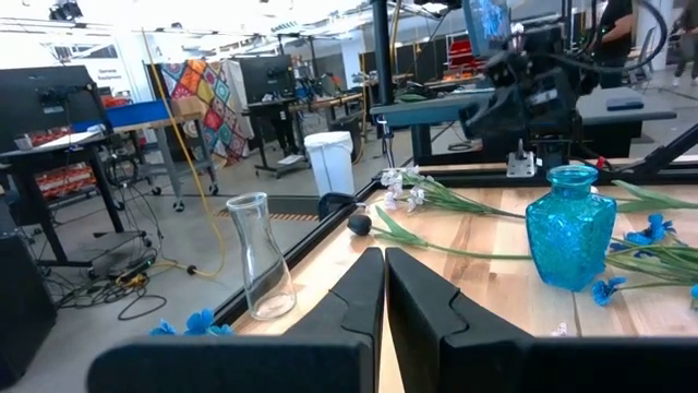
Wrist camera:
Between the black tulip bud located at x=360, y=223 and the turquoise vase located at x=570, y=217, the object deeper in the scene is the black tulip bud.
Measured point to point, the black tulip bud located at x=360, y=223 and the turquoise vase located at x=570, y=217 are 31.5 centimeters apart.
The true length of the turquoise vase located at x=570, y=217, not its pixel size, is 13.2 centimeters.
